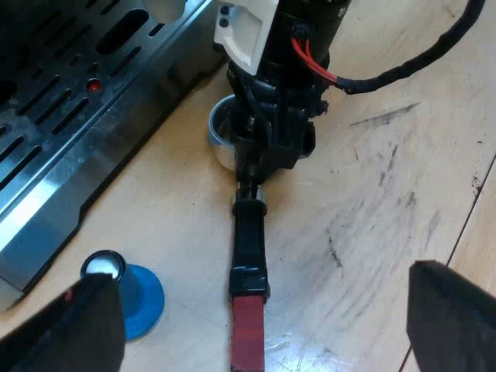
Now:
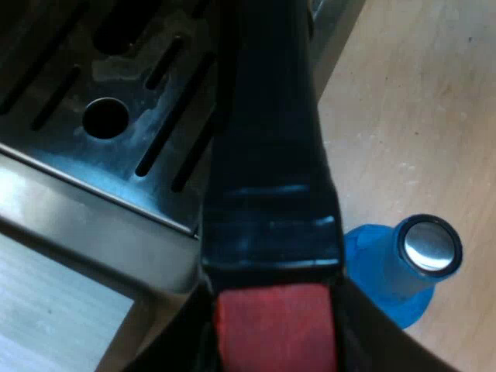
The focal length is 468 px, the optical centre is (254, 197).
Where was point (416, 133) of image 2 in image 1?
[193, 202]
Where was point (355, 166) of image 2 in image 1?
[141, 221]
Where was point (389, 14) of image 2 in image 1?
[201, 117]
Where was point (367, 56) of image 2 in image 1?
[175, 146]
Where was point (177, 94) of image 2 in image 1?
out of view
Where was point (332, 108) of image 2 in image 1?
[138, 179]
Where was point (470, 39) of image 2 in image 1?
hidden
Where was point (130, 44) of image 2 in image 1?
out of view
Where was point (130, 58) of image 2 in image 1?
out of view
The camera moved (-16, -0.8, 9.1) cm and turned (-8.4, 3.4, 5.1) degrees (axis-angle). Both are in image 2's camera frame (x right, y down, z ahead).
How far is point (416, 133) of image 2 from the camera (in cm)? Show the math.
Same point in image 1: (193, 202)
Lens distortion: small
Without the rotation = (193, 202) rotated by (8.4, -3.4, -5.1) degrees = (161, 140)
Parallax in x = 161 - 416 = -255 px
Pixels from centre = 161 - 254 = -93 px
Depth = (focal length * move right - pixels from centre * move ahead) / parallax = (468 * (-16) - (-93) * 9.1) / (-255) = (-7488 - (-846.3)) / (-255) = -6641.7 / (-255) = 26.0 cm
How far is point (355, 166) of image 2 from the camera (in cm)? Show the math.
Same point in image 1: (141, 221)
Lens distortion: small
Without the rotation = (141, 221) rotated by (8.4, -3.4, -5.1) degrees = (110, 164)
Parallax in x = 110 - 355 = -245 px
Pixels from centre = 110 - 254 = -144 px
Depth = (focal length * move right - pixels from centre * move ahead) / parallax = (468 * (-16) - (-144) * 9.1) / (-245) = (-7488 - (-1310.4)) / (-245) = -6177.6 / (-245) = 25.2 cm
